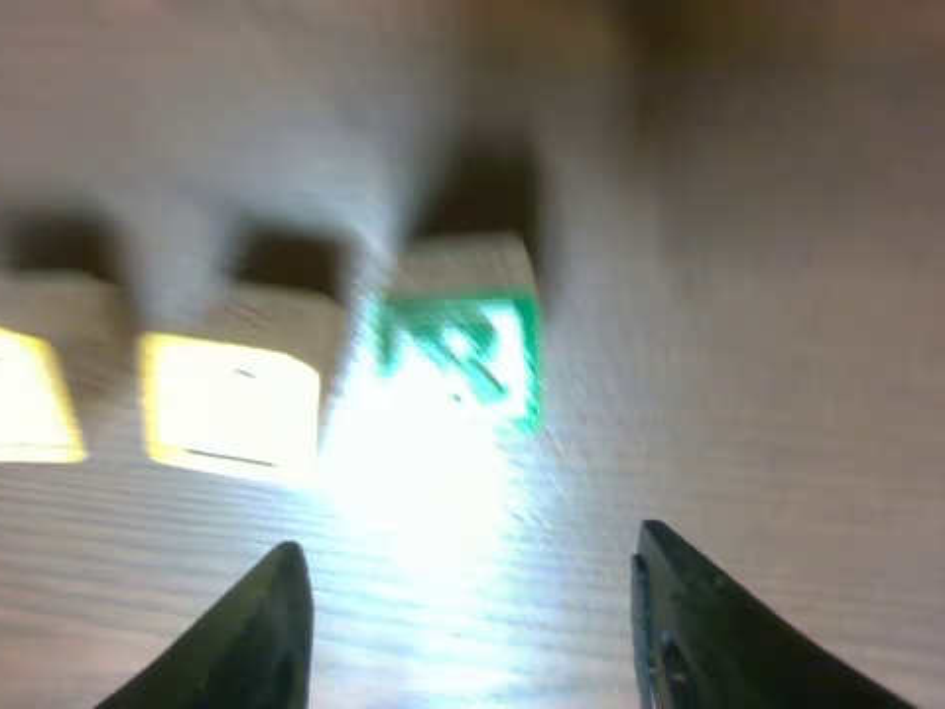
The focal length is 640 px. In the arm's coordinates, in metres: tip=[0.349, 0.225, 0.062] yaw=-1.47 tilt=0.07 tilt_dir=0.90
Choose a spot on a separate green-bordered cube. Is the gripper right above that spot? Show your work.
Separate green-bordered cube: at (457, 341)
Going straight down, the gripper lands at: (468, 391)
Gap right in the image ≈ -0.002 m
Gap up in the image ≈ 0.024 m
Image right, in the arm's axes = (cos(yaw), sin(yaw)) = (cos(-1.47), sin(-1.47)) = (0.101, -0.995)
Image up, in the arm's axes = (-sin(yaw), cos(yaw)) = (0.995, 0.101)
Move = gap right × image right + gap up × image up = -0.002 × (0.101, -0.995) + 0.024 × (0.995, 0.101) = (0.024, 0.004) m
New position = tip + move = (0.349, 0.225) + (0.024, 0.004) = (0.373, 0.229) m
Distance to move = √(0.024² + 0.004²) = 0.024 m
Lined up (within 0.02 m)? 0.024 ≥ 0.02, so no
